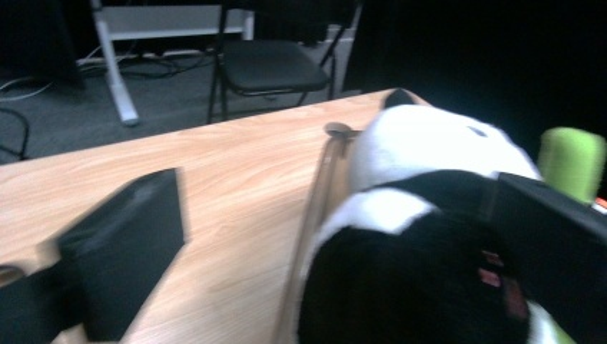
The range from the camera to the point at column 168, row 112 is 153.9 cm.
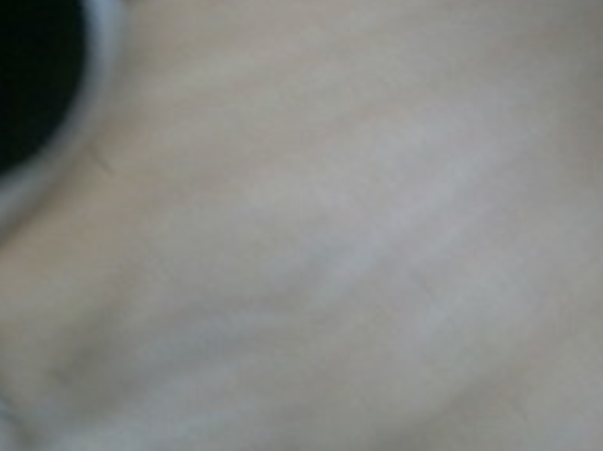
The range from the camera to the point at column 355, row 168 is 22.1 cm.
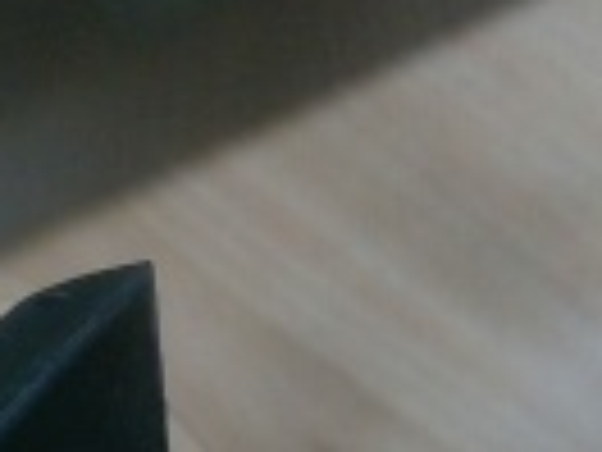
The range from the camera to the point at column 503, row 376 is 15.1 cm.
